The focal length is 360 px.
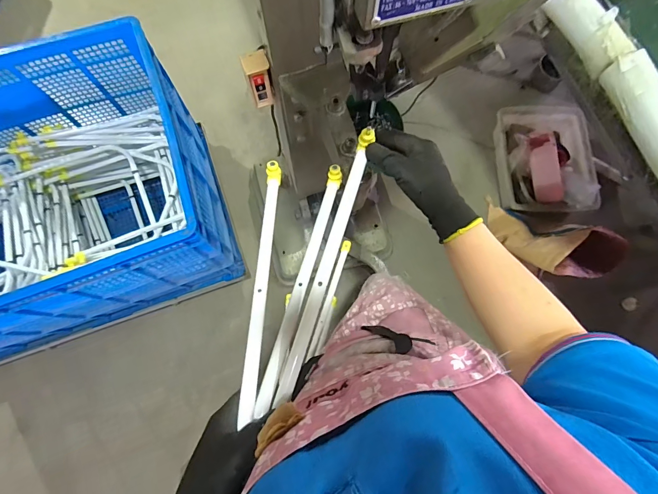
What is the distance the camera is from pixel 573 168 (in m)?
1.627

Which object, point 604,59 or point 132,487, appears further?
point 132,487

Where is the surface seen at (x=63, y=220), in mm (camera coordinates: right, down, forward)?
(-924, -92, 1239)

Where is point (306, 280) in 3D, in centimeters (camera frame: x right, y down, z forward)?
(-3.0, 4.3, 45.7)

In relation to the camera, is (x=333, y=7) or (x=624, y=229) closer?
(x=333, y=7)

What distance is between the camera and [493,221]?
1.552 m

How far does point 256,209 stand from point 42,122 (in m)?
0.765

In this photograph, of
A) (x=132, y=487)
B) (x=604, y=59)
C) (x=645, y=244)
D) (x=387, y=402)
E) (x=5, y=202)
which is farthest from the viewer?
(x=645, y=244)

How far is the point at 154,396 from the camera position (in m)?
1.340

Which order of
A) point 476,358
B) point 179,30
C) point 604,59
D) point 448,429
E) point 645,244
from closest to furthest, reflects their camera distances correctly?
point 448,429 → point 476,358 → point 604,59 → point 645,244 → point 179,30

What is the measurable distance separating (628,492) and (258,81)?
73.7 centimetres

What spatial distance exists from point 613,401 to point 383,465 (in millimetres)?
167

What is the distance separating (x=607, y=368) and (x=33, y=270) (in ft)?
4.497

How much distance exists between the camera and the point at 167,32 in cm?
167.0

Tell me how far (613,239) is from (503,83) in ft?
3.029

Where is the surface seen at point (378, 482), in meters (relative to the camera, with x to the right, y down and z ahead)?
(0.028, 0.133, 0.201)

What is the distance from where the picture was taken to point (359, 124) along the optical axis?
0.704 metres

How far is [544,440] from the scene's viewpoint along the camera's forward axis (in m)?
0.190

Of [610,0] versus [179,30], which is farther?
[179,30]

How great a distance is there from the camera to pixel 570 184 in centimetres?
154.6

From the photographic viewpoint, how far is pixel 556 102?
1709 millimetres

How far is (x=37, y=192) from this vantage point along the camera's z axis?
3.910 ft

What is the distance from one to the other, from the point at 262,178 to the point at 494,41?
4.163ft
